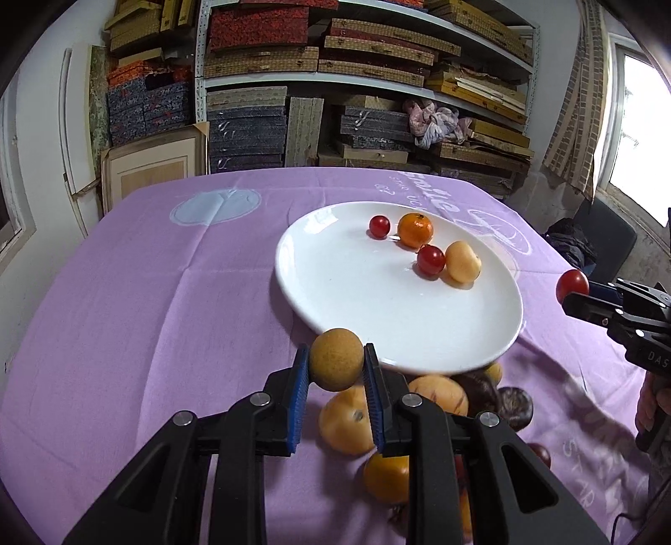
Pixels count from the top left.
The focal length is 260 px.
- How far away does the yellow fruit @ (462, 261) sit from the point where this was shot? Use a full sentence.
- Along the camera's viewing axis, the yellow fruit @ (462, 261) is 0.249 meters out.
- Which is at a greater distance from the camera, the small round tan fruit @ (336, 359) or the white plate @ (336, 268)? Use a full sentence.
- Between the white plate @ (336, 268) and the small round tan fruit @ (336, 359), the one that lies farther from the camera is the white plate.
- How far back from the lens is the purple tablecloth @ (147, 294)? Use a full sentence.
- In this image, the depth of the purple tablecloth @ (147, 294) is roughly 0.227 meters.
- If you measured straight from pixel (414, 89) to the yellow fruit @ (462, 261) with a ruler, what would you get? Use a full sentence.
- distance from pixel (414, 89) to the yellow fruit @ (462, 261) is roughly 1.244 meters
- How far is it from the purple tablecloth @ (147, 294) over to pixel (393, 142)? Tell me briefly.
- Straight-line distance, the purple tablecloth @ (147, 294) to pixel (393, 142): 1.316 meters.
